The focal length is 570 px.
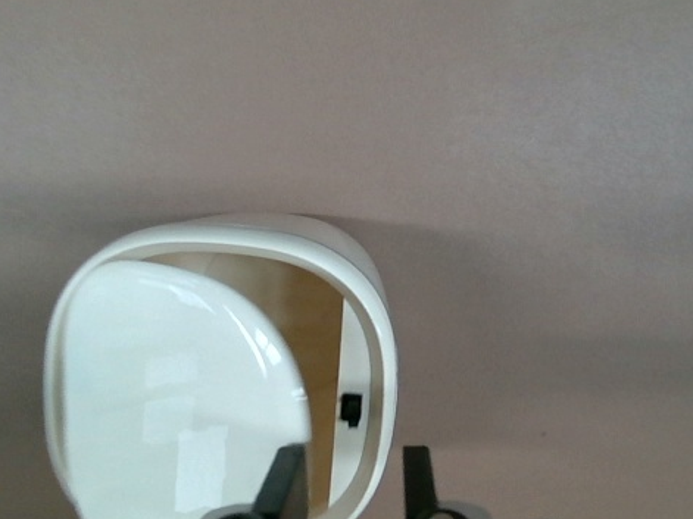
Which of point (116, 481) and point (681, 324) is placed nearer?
point (116, 481)

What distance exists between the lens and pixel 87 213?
349 millimetres

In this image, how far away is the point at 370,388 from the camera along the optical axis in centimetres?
21.5

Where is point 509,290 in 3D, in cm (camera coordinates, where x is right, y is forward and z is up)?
(9.9, 33.8, -1.9)

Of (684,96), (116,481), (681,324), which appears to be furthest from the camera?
(681,324)

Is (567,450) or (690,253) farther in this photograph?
(567,450)

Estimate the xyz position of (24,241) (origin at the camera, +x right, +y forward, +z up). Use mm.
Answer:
(-192, 354, 11)

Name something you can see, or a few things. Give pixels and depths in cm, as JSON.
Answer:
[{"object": "trash can", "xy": [219, 393], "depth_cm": 21.3}]

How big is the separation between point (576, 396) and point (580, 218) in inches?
4.43

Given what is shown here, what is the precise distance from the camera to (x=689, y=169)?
319mm

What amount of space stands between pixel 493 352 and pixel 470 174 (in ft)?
0.36

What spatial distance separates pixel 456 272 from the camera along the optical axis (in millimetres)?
339

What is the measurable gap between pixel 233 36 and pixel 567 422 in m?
0.31

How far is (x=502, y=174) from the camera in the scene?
1.074 ft

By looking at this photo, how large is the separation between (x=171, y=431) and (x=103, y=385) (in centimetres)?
3.0

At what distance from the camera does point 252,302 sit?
0.21 metres

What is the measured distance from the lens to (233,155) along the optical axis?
13.27 inches

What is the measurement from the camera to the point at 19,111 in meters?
0.34
